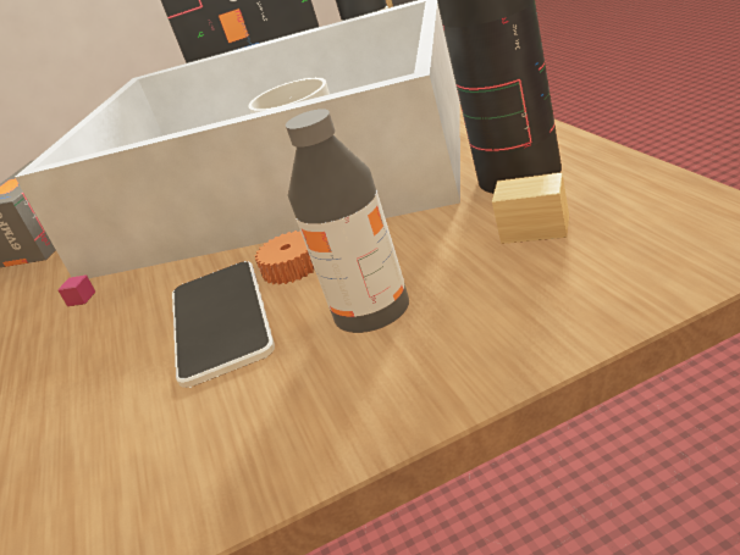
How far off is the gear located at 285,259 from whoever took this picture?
24.3 inches

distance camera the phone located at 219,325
22.8 inches

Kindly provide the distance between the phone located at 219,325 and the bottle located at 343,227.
6.1 inches

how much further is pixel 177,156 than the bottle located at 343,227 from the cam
7.0 inches

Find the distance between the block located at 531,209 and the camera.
21.9 inches

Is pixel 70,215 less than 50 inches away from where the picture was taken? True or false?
true

